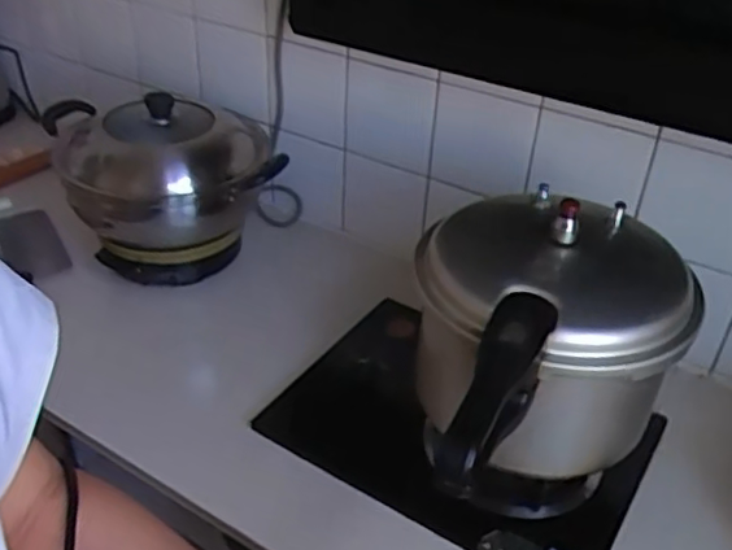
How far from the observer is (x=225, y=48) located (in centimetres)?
114.2

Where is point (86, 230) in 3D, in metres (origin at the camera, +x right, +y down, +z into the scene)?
(-0.396, -0.063, 1.071)

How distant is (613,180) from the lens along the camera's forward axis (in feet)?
3.208

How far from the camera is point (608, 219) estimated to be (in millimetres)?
785

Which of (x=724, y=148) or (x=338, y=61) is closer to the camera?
(x=724, y=148)

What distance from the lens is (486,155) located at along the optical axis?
3.427ft

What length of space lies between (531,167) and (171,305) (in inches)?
21.87

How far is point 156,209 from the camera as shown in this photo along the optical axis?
973 mm

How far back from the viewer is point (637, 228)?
2.670 ft

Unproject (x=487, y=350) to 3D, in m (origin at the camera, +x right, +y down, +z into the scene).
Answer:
(0.103, 0.064, 0.640)

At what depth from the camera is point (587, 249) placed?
732 millimetres

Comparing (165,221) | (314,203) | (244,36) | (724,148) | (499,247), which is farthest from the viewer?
(314,203)

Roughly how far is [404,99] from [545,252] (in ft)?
1.333

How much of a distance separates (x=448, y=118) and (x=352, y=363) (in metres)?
0.357

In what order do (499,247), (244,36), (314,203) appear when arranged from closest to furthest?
1. (499,247)
2. (244,36)
3. (314,203)

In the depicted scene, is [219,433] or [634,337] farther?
[219,433]

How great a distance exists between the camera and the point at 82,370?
1.069m

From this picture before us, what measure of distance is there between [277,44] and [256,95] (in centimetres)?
10.7

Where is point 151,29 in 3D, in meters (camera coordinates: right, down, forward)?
(-0.339, -0.389, 1.195)

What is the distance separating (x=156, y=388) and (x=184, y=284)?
155mm

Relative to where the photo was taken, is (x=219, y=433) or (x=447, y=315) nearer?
(x=447, y=315)

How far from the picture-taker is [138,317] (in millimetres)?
1105

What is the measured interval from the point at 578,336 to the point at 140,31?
890 millimetres
